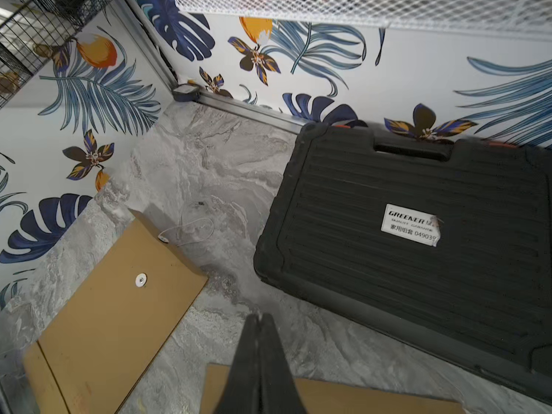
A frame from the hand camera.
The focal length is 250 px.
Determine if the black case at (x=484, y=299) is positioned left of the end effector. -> No
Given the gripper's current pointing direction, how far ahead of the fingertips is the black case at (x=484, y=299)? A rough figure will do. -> 5 inches from the fingertips.
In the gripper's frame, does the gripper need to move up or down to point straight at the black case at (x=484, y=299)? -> It's down in the gripper's frame.
